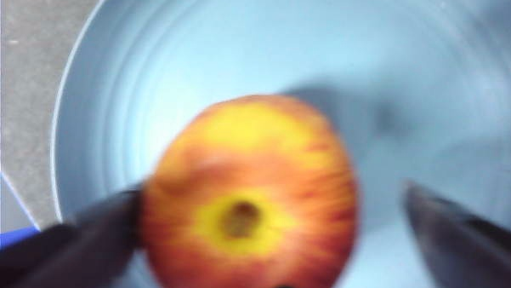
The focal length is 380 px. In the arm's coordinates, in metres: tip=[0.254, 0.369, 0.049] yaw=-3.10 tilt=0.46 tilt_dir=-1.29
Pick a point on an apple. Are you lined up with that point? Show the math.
Apple: at (251, 244)
Going straight down, the gripper lands at: (278, 188)
Offset right in the image ≈ -0.003 m
Offset up in the image ≈ -0.010 m
Image right, in the arm's axes = (cos(yaw), sin(yaw)) = (cos(-3.10), sin(-3.10)) = (-0.999, -0.042)
Image up, in the arm's axes = (-sin(yaw), cos(yaw)) = (0.042, -0.999)
Move = offset right * image right + offset up * image up = -0.003 * (-0.999, -0.042) + (-0.010) * (0.042, -0.999) = (0.003, 0.010) m
Target = tip + move = (0.254, 0.369) + (0.003, 0.010) = (0.257, 0.379) m
Distance to move = sqrt(0.003^2 + 0.010^2) = 0.010 m
Lined up (within 0.02 m)? 0.010 < 0.02, so yes
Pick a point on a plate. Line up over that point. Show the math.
Plate: at (298, 23)
Going straight down, the gripper lands at: (278, 188)
Offset right in the image ≈ 0.005 m
Offset up in the image ≈ 0.067 m
Image right, in the arm's axes = (cos(yaw), sin(yaw)) = (cos(-3.10), sin(-3.10)) = (-0.999, -0.042)
Image up, in the arm's axes = (-sin(yaw), cos(yaw)) = (0.042, -0.999)
Move = offset right * image right + offset up * image up = 0.005 * (-0.999, -0.042) + 0.067 * (0.042, -0.999) = (-0.002, -0.067) m
Target = tip + move = (0.254, 0.369) + (-0.002, -0.067) = (0.252, 0.302) m
Distance to move = sqrt((-0.002)^2 + (-0.067)^2) = 0.067 m
Lined up before the move (within 0.02 m)? 0.067 >= 0.02, so no
